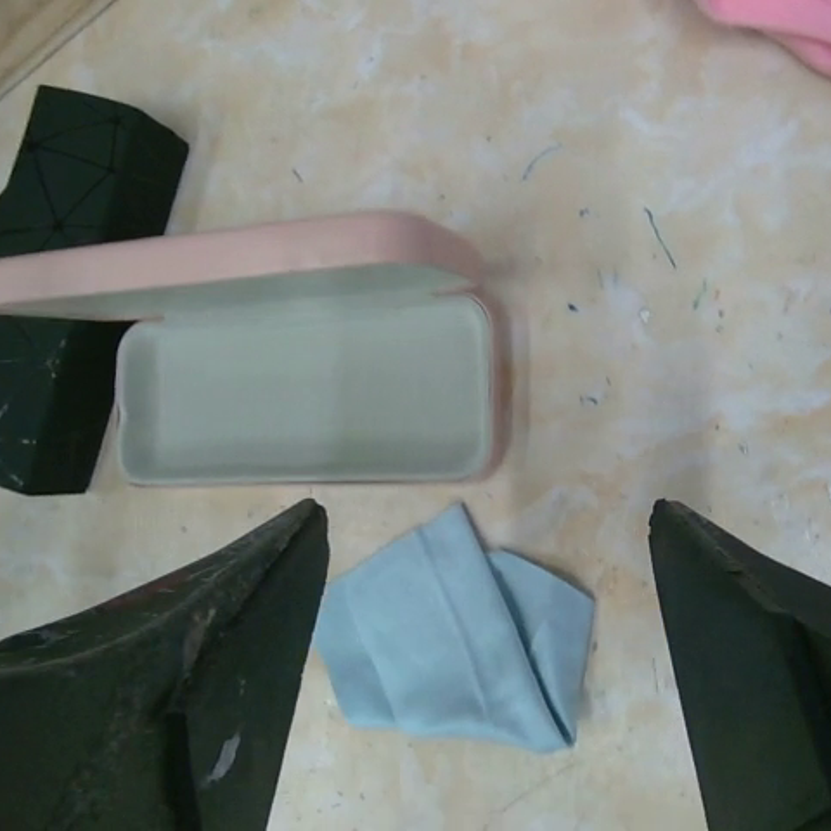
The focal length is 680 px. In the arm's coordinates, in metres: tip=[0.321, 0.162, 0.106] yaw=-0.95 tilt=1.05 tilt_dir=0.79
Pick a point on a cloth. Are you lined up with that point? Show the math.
Cloth: at (444, 639)
Going straight down, the gripper lands at: (572, 518)
Error right in the image ≈ -0.047 m
Error up in the image ≈ -0.043 m
Image right, in the arm's axes = (cos(yaw), sin(yaw)) = (cos(-0.95), sin(-0.95)) = (0.582, -0.813)
Image up, in the arm's axes = (-sin(yaw), cos(yaw)) = (0.813, 0.582)
Move = error right × image right + error up × image up = -0.047 × (0.582, -0.813) + (-0.043) × (0.813, 0.582) = (-0.062, 0.013) m
Target = tip + move = (0.321, 0.162) + (-0.062, 0.013) = (0.259, 0.175) m
Length of the move = √((-0.062)² + 0.013²) = 0.063 m
Lined up (within 0.02 m)? 0.063 ≥ 0.02, so no
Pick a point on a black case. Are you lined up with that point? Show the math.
Black case: at (97, 172)
Going straight down, the gripper lands at: (572, 518)
Error right in the image ≈ -0.182 m
Error up in the image ≈ 0.135 m
Image right, in the arm's axes = (cos(yaw), sin(yaw)) = (cos(-0.95), sin(-0.95)) = (0.582, -0.813)
Image up, in the arm's axes = (-sin(yaw), cos(yaw)) = (0.813, 0.582)
Move = error right × image right + error up × image up = -0.182 × (0.582, -0.813) + 0.135 × (0.813, 0.582) = (0.004, 0.227) m
Target = tip + move = (0.321, 0.162) + (0.004, 0.227) = (0.325, 0.389) m
Length of the move = √(0.004² + 0.227²) = 0.227 m
Lined up (within 0.02 m)? 0.227 ≥ 0.02, so no
